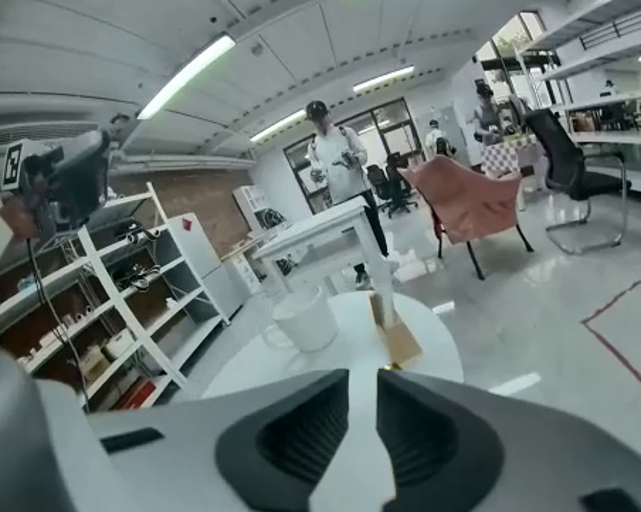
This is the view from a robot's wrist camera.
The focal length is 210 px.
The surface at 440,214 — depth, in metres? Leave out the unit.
1.24

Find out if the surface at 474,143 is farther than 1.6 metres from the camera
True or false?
True

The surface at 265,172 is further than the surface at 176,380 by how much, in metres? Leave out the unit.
3.52

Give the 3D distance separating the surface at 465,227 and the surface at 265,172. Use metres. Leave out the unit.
5.02

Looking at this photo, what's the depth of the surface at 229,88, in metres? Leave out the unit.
2.42

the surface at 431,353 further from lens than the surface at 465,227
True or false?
False

